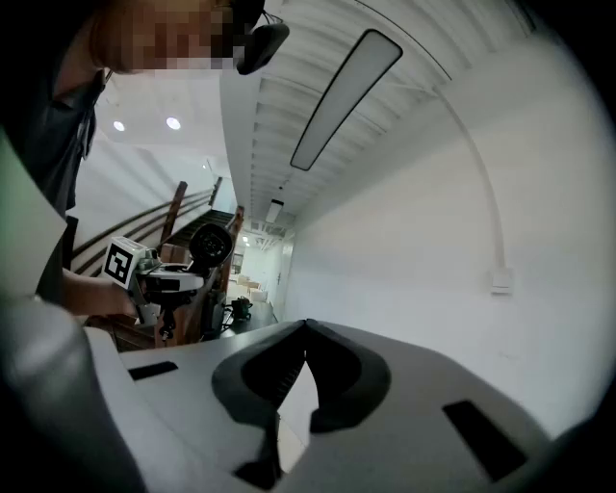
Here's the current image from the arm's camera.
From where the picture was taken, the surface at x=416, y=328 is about 59.5 centimetres away.
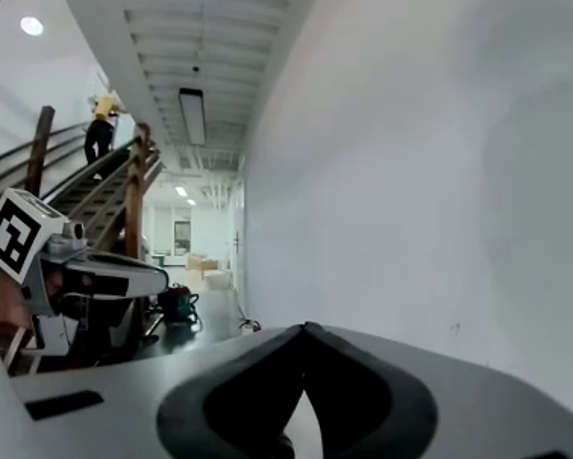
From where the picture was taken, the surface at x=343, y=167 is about 60.7 centimetres away.
